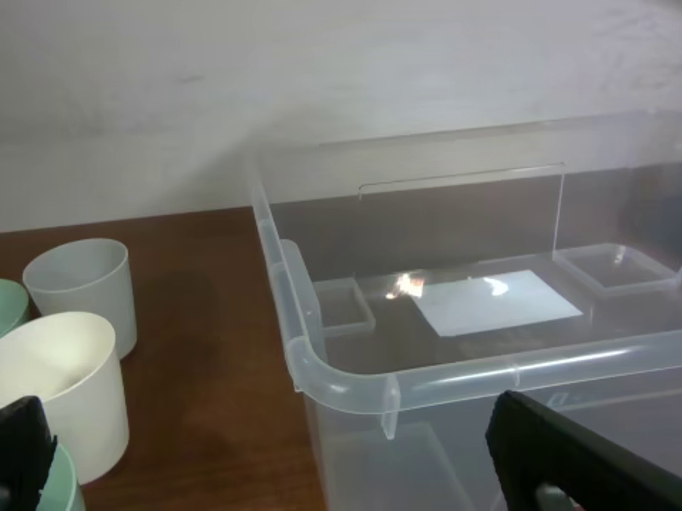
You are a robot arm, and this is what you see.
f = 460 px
**My fingers vs the cup at 97,288: how far apart, left to right? (in centimeters) No need to be exact.**
left by 13 cm

**How far across, left or right, is the container at 50,362 from the jaws? (in centimeters) No need to be exact.**
left by 14 cm

**How far is the container at 50,362 from me, looking through this camera? (in centimeters) No need to be exact.**
29 cm

